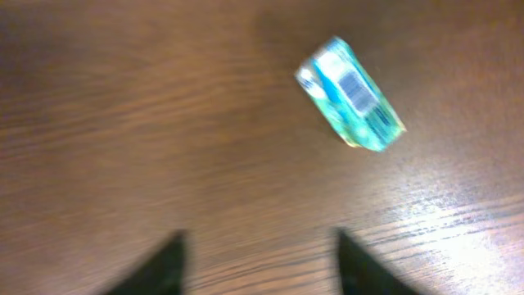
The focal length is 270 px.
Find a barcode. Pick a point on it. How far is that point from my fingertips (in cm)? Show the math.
Where the fingertips would meet: pixel (259, 242), depth ≈ 9.5 cm
Barcode: pixel (363, 99), depth ≈ 16.8 cm
Ahead = object depth - fingertip depth = 16.8 - 9.5 = 7.3 cm
Right of the fingertips ≈ 6.5 cm
Down from the fingertips ≈ -6.4 cm
Straight-line distance = √(ahead² + right² + down²) = √(7.3² + 6.5² + (-6.4)²) = 11.7 cm
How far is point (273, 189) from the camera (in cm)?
22.1
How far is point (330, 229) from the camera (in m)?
0.228
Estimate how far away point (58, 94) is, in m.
0.198
